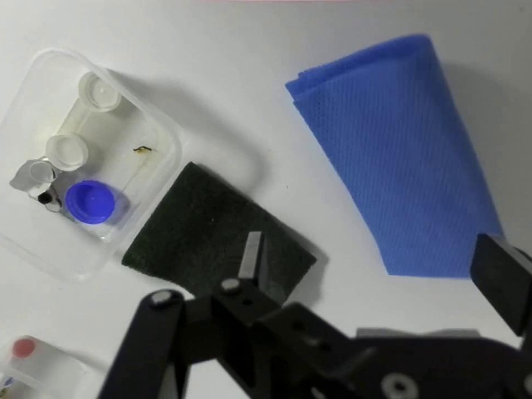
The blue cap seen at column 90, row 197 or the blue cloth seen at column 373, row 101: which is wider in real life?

the blue cloth

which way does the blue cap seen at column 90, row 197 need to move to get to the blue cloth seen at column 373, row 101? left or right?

right

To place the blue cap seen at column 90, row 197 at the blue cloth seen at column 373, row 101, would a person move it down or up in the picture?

up

